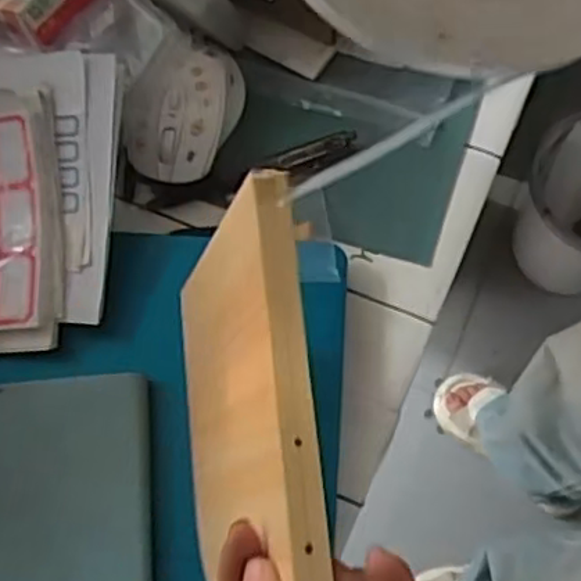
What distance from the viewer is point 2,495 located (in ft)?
1.35

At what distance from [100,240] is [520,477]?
715 millimetres

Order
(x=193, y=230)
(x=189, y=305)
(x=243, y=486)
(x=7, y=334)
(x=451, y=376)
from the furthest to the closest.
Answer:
(x=451, y=376), (x=193, y=230), (x=7, y=334), (x=189, y=305), (x=243, y=486)

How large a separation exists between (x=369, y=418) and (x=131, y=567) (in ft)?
0.48

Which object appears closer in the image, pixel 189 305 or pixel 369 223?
pixel 189 305

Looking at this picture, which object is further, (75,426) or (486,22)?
(75,426)

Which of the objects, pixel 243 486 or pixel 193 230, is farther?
pixel 193 230

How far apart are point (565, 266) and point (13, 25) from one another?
2.999 ft

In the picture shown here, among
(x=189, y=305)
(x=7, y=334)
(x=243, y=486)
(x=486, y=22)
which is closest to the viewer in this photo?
(x=486, y=22)

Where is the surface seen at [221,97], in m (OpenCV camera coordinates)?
(-0.042, -0.116, 0.499)

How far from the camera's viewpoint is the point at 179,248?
483mm

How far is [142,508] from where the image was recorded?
1.386ft

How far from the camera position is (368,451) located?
18.08 inches

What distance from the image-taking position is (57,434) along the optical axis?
0.42 meters

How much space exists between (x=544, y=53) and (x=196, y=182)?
1.075 ft

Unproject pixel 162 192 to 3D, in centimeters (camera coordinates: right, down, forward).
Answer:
(-7.8, -6.1, 51.1)

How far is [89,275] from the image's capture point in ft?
1.49

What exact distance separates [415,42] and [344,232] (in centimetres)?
30.7

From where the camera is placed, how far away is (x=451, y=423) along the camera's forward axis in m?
1.15

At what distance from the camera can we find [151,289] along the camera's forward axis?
0.47 metres

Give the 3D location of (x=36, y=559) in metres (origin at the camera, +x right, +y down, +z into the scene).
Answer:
(-0.120, 0.127, 0.402)

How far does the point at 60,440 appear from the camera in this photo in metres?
0.42

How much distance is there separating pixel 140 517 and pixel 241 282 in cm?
17.8
